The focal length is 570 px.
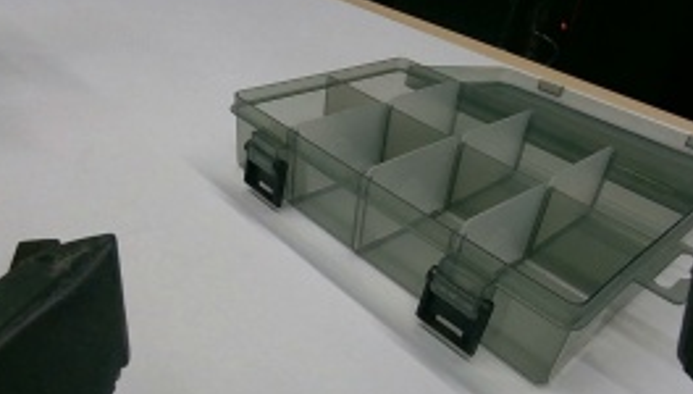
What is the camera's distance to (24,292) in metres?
0.065

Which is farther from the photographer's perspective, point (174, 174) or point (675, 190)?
point (174, 174)

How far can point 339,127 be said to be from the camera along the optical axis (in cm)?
28.2

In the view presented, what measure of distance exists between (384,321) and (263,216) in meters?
0.085

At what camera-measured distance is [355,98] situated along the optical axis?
1.035 ft

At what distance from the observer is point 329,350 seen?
8.14 inches

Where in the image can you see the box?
(479, 208)

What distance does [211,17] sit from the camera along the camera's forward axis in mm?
539

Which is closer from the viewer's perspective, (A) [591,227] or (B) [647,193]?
(A) [591,227]

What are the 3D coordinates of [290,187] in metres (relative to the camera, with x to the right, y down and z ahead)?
(-0.027, -0.004, 0.274)

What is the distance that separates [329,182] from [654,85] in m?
1.763

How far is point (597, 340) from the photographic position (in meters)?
0.226

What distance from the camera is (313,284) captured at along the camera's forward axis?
237 millimetres

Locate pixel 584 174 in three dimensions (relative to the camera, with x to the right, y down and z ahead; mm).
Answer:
(112, -10, 269)

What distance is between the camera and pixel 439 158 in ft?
0.874

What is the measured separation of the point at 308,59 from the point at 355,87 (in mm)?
171

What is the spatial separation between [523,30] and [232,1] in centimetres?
151.7

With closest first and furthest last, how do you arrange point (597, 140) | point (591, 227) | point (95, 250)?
point (95, 250), point (591, 227), point (597, 140)
